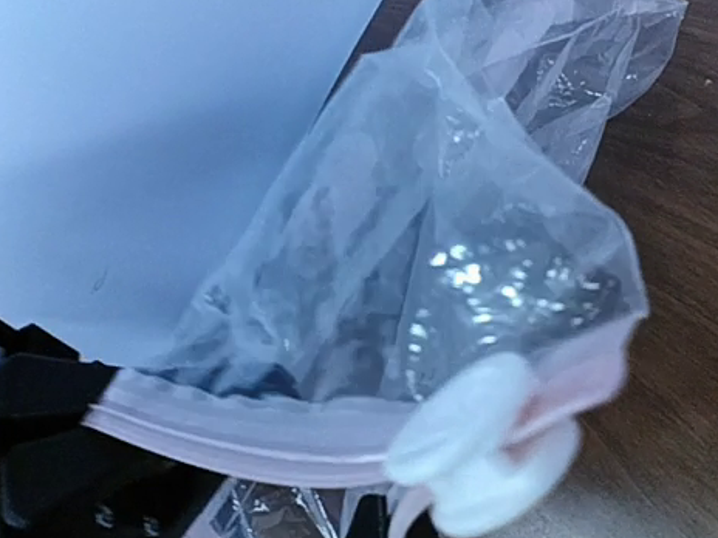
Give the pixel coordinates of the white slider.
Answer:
[482, 450]

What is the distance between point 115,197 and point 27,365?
484 mm

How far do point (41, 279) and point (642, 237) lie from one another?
620mm

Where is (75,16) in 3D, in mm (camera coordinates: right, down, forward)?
(-299, -255, 446)

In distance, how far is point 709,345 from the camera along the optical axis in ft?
0.652

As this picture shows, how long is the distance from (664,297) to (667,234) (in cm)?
3.2

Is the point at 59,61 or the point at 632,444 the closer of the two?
the point at 632,444

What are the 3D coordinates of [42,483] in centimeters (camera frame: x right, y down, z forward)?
(-7.7, 5.3, 10.5)

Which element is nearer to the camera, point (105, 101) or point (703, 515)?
point (703, 515)

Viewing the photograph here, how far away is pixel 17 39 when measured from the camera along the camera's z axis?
428 mm

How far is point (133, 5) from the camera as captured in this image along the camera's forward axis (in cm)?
46.9

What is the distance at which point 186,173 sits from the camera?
1.904 ft

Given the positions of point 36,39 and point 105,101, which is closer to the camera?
point 36,39

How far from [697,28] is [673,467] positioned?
23.5 centimetres

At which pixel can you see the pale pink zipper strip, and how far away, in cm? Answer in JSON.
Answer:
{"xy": [243, 413], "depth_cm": 12.0}

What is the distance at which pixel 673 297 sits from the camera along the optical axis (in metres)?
0.219

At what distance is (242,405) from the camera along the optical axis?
0.401 feet

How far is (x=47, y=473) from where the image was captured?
10.7 centimetres

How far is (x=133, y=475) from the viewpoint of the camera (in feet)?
0.374
